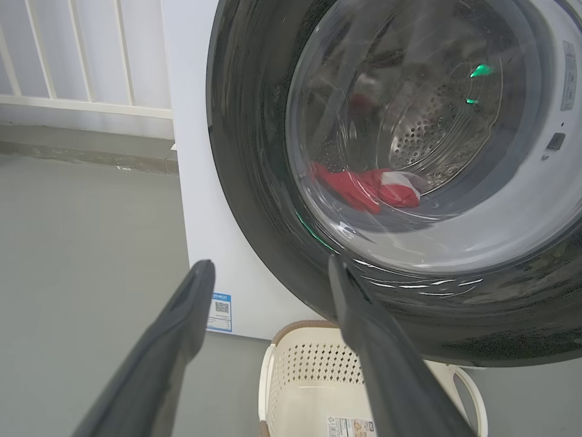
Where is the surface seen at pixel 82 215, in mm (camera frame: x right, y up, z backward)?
(-585, 7, -805)

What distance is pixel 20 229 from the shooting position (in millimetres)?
720

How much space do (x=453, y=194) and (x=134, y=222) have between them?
765mm

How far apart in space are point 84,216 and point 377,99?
0.816m

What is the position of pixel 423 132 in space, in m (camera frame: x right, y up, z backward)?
(0.180, 0.118, -0.410)

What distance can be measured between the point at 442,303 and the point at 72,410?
1.821 feet

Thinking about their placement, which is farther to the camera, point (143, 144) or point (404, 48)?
point (143, 144)

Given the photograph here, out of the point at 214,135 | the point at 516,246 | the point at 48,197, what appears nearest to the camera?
the point at 214,135

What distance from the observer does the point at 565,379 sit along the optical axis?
576mm

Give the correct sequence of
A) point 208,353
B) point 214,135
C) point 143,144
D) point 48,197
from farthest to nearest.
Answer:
1. point 143,144
2. point 48,197
3. point 208,353
4. point 214,135

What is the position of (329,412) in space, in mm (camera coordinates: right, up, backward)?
(60, -303, -470)

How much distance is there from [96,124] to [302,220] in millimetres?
1072

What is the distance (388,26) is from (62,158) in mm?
1167

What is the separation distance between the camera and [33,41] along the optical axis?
0.874 meters

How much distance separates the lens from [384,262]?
0.437 m

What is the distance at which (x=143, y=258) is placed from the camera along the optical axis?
702mm

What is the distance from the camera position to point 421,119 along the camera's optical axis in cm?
40.0

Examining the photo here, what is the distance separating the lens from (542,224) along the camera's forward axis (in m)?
0.395

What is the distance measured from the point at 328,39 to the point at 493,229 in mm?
334

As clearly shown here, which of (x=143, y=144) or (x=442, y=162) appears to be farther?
(x=143, y=144)

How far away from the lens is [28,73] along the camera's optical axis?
935 mm

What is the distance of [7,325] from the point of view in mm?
510
